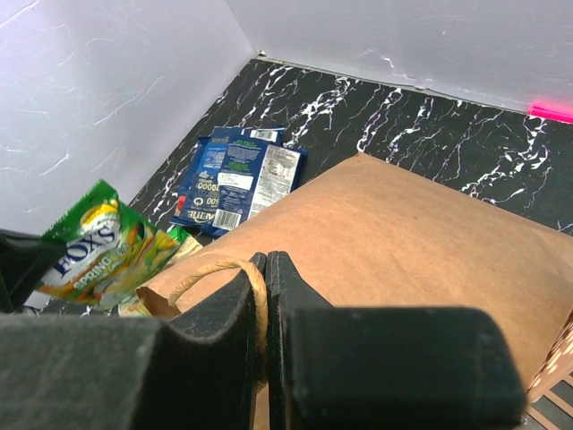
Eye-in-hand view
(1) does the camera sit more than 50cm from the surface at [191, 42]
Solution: Yes
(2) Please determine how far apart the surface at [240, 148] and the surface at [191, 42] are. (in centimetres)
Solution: ~30.1cm
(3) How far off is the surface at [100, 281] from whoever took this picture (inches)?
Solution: ~15.6in
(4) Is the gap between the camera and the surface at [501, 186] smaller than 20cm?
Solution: No
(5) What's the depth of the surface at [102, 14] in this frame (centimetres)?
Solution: ~58.5cm
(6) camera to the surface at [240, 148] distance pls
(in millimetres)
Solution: ~583mm
